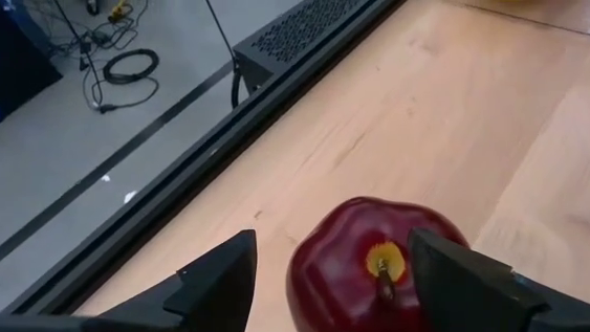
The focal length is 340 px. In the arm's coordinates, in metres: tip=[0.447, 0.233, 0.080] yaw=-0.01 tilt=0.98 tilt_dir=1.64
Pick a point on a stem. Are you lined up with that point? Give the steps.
Stem: at (385, 274)
Spot straight below the gripper: (333, 257)
Gap right in the image ≈ 0.015 m
Gap up in the image ≈ -0.008 m
Image right, in the arm's axes = (cos(yaw), sin(yaw)) = (cos(-0.01), sin(-0.01)) = (1.000, -0.010)
Image up, in the arm's axes = (-sin(yaw), cos(yaw)) = (0.010, 1.000)
Move = gap right × image right + gap up × image up = 0.015 × (1.000, -0.010) + (-0.008) × (0.010, 1.000) = (0.015, -0.008) m
Target = tip + move = (0.447, 0.233) + (0.015, -0.008) = (0.462, 0.225) m
Length of the move = √(0.015² + (-0.008)²) = 0.017 m
Lined up (within 0.02 m)? 0.017 < 0.02, so yes
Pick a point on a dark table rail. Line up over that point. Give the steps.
Dark table rail: at (173, 189)
Spot straight below the gripper: (333, 257)
Gap right in the image ≈ -0.099 m
Gap up in the image ≈ 0.078 m
Image right, in the arm's axes = (cos(yaw), sin(yaw)) = (cos(-0.01), sin(-0.01)) = (1.000, -0.010)
Image up, in the arm's axes = (-sin(yaw), cos(yaw)) = (0.010, 1.000)
Move = gap right × image right + gap up × image up = -0.099 × (1.000, -0.010) + 0.078 × (0.010, 1.000) = (-0.098, 0.079) m
Target = tip + move = (0.447, 0.233) + (-0.098, 0.079) = (0.349, 0.312) m
Length of the move = √((-0.098)² + 0.079²) = 0.126 m
Already lined up (within 0.02 m)? 0.126 ≥ 0.02, so no
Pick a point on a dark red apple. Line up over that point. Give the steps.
Dark red apple: at (351, 299)
Spot straight below the gripper: (333, 257)
Gap right in the image ≈ 0.004 m
Gap up in the image ≈ -0.014 m
Image right, in the arm's axes = (cos(yaw), sin(yaw)) = (cos(-0.01), sin(-0.01)) = (1.000, -0.010)
Image up, in the arm's axes = (-sin(yaw), cos(yaw)) = (0.010, 1.000)
Move = gap right × image right + gap up × image up = 0.004 × (1.000, -0.010) + (-0.014) × (0.010, 1.000) = (0.004, -0.014) m
Target = tip + move = (0.447, 0.233) + (0.004, -0.014) = (0.451, 0.219) m
Length of the move = √(0.004² + (-0.014)²) = 0.015 m
Already lined up (within 0.02 m)? 0.015 < 0.02, so yes
